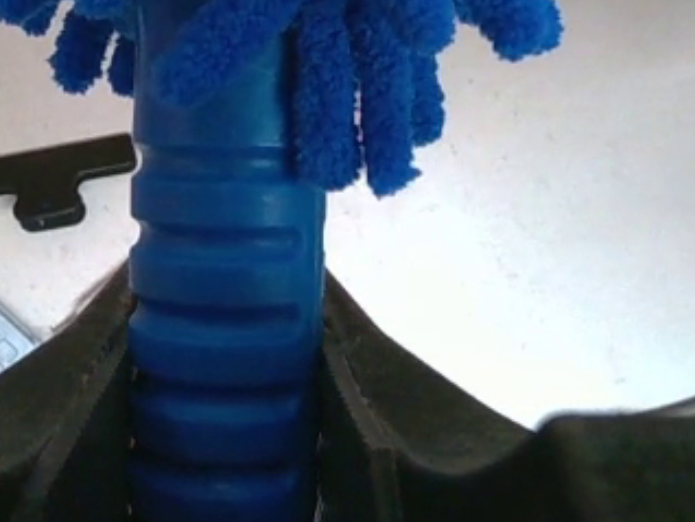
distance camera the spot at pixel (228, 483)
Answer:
roughly 4.2 inches
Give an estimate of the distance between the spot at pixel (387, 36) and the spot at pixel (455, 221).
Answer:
roughly 15.8 inches
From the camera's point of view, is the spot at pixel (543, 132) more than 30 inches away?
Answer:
no
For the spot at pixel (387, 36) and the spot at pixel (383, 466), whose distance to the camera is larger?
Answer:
the spot at pixel (387, 36)
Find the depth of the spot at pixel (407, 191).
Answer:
roughly 19.5 inches
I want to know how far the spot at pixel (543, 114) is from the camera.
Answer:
roughly 20.2 inches
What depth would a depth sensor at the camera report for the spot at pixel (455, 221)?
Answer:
roughly 19.6 inches
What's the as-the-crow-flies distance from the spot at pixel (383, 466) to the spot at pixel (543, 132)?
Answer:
roughly 18.3 inches
